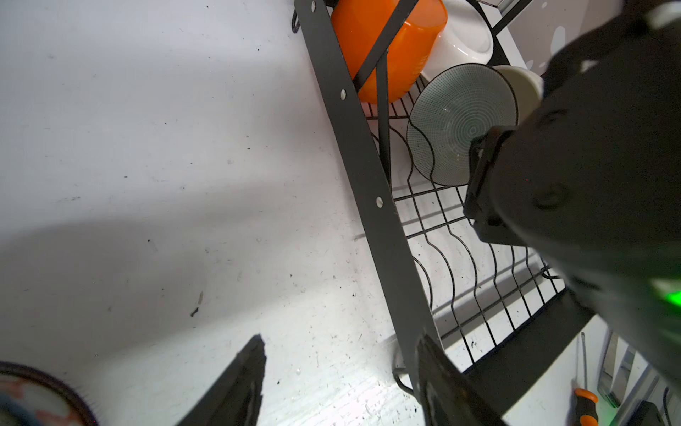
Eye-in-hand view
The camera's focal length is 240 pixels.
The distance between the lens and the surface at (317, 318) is 20.3cm.
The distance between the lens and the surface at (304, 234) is 22.0cm.
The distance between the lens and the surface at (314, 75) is 28.0cm.
